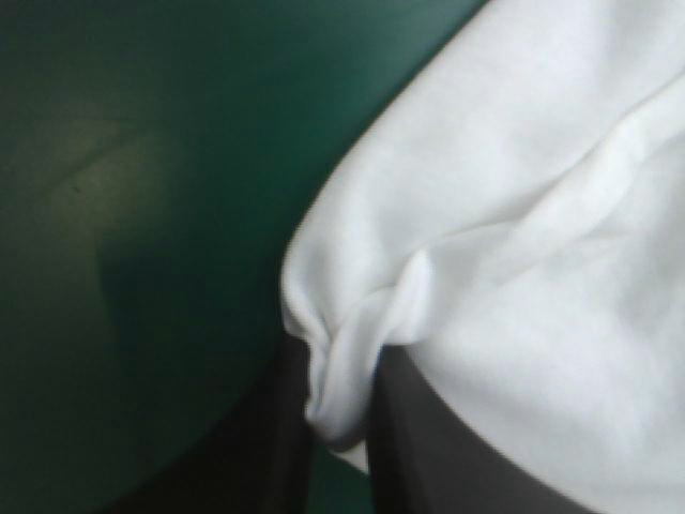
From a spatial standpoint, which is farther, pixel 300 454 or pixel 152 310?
pixel 152 310

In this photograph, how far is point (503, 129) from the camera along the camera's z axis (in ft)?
0.342

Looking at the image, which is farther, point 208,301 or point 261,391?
point 208,301

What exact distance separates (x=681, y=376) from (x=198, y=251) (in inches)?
4.43

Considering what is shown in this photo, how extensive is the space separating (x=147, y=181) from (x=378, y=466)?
0.071 m

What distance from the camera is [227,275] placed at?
114 millimetres

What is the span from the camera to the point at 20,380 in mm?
122

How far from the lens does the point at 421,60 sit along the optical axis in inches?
3.95

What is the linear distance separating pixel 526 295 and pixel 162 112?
8.4 centimetres

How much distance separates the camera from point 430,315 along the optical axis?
4.42 inches

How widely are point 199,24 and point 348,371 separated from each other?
71mm

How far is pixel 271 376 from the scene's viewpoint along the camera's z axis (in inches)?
3.72

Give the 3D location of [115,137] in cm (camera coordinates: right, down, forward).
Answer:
(-4.4, -1.8, 10.5)

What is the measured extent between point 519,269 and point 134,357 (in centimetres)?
8.7

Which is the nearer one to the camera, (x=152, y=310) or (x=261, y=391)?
(x=261, y=391)

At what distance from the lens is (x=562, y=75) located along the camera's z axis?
0.335 feet

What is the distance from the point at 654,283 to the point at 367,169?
0.068 meters

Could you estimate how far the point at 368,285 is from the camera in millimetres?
110

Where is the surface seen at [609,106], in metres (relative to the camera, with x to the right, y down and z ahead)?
(0.053, -0.024, 0.104)

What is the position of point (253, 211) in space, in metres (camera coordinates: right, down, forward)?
(-0.018, -0.004, 0.110)

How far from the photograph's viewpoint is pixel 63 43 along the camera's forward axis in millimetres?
98
